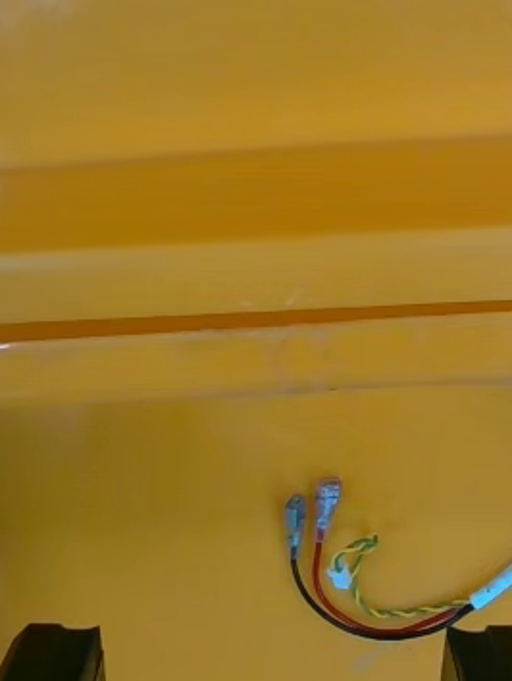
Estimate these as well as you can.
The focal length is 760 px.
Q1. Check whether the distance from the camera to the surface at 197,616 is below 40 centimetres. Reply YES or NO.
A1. YES.

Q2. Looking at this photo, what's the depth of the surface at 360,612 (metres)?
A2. 0.262

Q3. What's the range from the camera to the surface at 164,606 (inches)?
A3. 10.6

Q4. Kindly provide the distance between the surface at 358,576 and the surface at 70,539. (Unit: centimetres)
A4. 9.6

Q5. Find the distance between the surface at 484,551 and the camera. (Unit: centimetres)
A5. 24.8

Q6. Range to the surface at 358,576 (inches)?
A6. 10.1

